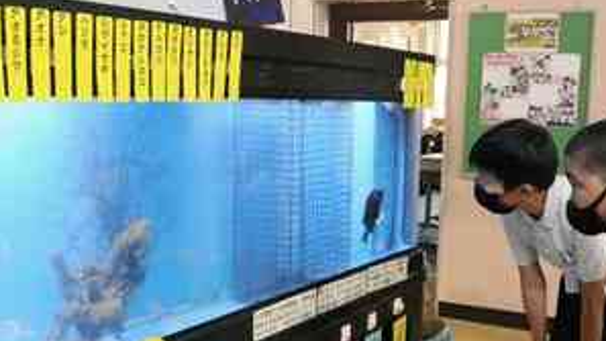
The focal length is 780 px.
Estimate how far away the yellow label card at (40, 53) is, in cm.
89.8
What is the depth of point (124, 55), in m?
1.001
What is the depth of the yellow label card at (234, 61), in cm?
120.0
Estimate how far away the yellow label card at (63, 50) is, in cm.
92.6
